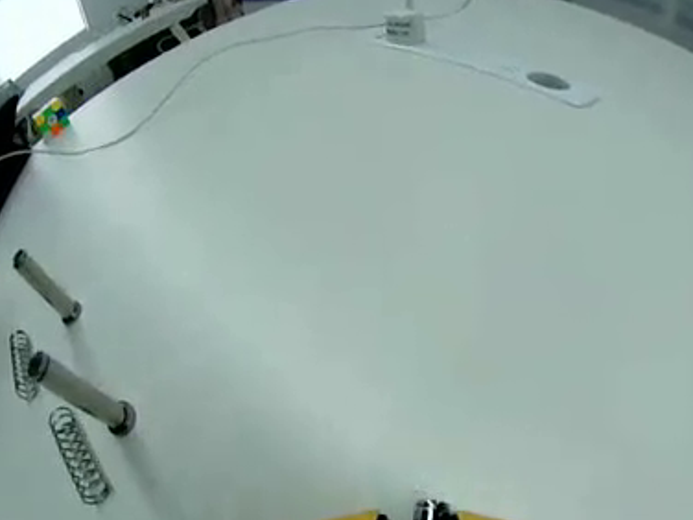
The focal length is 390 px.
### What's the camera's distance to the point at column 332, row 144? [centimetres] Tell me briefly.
Depth: 25.4 centimeters.

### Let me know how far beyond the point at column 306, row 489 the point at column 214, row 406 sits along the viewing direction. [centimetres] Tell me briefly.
Something like 2.7 centimeters.

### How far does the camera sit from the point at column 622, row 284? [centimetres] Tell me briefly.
Maybe 14.9 centimeters.

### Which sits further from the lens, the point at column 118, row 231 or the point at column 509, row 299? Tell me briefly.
I'd go with the point at column 118, row 231.

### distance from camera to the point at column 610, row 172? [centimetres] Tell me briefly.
It's about 20.4 centimeters away.

